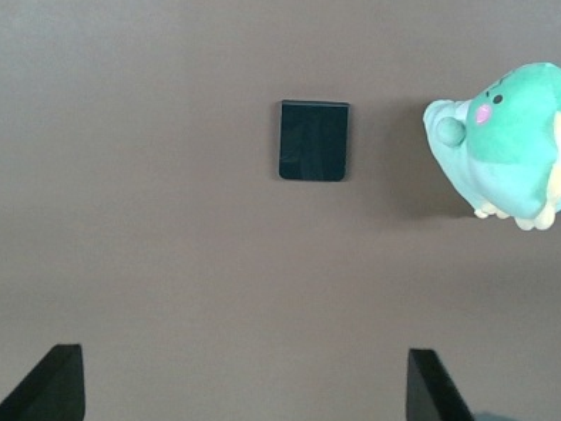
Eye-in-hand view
### Measure the straight-line distance from the plush at (521, 142) to the phone at (312, 140). In centimeters, please. Leave out the unit.
23.1

### Compute the depth of the spot at pixel (249, 0) in camera coordinates. In centimeters, please. Leave out the unit.
56.0

### Please tell me whether the phone at (312, 140) or the plush at (521, 142) is farther from the camera.
phone

### how far away is the spot at pixel (345, 340) from the camera in this shot
In centimeters, please. Leave out the unit.
64.8

